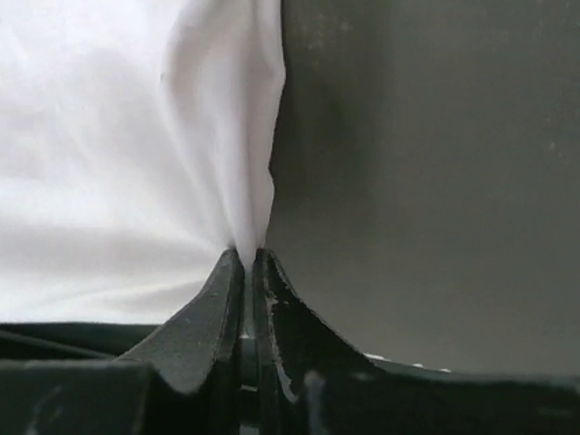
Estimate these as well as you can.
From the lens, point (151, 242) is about 15 centimeters away.
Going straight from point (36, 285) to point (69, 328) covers 4 centimeters.
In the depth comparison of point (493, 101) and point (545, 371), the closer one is point (493, 101).
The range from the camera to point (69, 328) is 20 centimeters.
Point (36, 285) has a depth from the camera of 17 centimeters.
